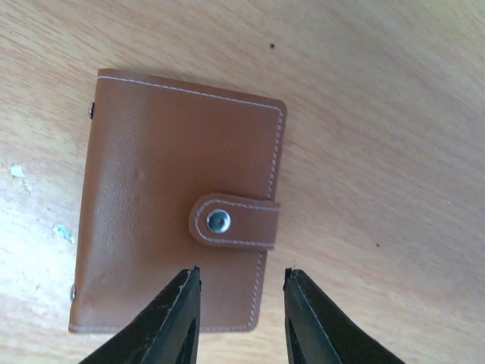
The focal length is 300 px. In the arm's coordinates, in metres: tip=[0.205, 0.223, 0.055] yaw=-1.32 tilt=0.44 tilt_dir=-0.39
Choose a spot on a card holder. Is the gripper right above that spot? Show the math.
Card holder: at (151, 189)
Spot straight below the gripper: (221, 251)
Error right in the image ~ -0.028 m
Error up in the image ~ 0.028 m
Image right, in the arm's axes = (cos(yaw), sin(yaw)) = (cos(-1.32), sin(-1.32)) = (0.248, -0.969)
Image up, in the arm's axes = (-sin(yaw), cos(yaw)) = (0.969, 0.248)
Move = error right * image right + error up * image up = -0.028 * (0.248, -0.969) + 0.028 * (0.969, 0.248) = (0.020, 0.034) m
Target = tip + move = (0.205, 0.223) + (0.020, 0.034) = (0.225, 0.257) m
Distance to move = sqrt(0.020**2 + 0.034**2) = 0.039 m
Lined up (within 0.02 m)? 0.039 >= 0.02, so no
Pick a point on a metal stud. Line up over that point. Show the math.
Metal stud: at (219, 221)
Spot straight below the gripper: (221, 251)
Error right in the image ~ -0.001 m
Error up in the image ~ 0.015 m
Image right, in the arm's axes = (cos(yaw), sin(yaw)) = (cos(-1.32), sin(-1.32)) = (0.248, -0.969)
Image up, in the arm's axes = (-sin(yaw), cos(yaw)) = (0.969, 0.248)
Move = error right * image right + error up * image up = -0.001 * (0.248, -0.969) + 0.015 * (0.969, 0.248) = (0.014, 0.005) m
Target = tip + move = (0.205, 0.223) + (0.014, 0.005) = (0.219, 0.228) m
Distance to move = sqrt(0.014**2 + 0.005**2) = 0.015 m
Lined up already (within 0.02 m)? 0.015 < 0.02, so yes
